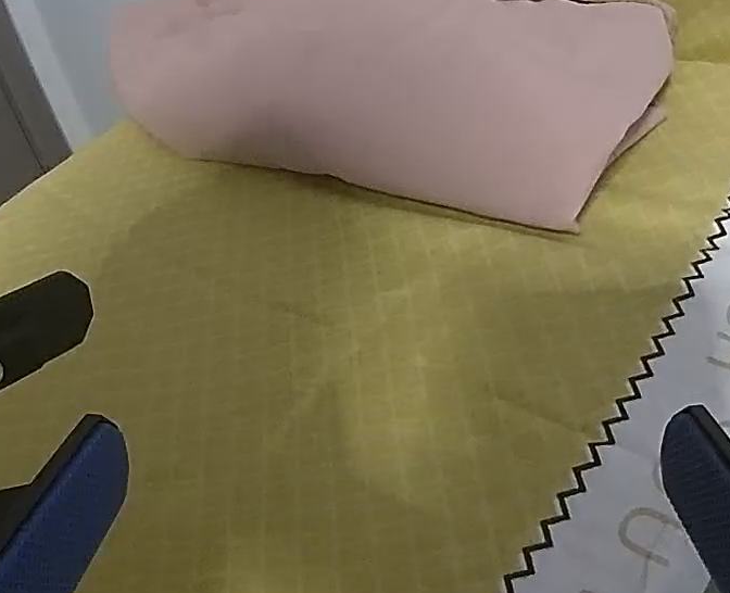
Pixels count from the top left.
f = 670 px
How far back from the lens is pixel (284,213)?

~321mm

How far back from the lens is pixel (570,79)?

~265mm

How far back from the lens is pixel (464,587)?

~169mm

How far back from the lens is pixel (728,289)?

~217mm

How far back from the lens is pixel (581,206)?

~252mm

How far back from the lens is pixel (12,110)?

~1194mm

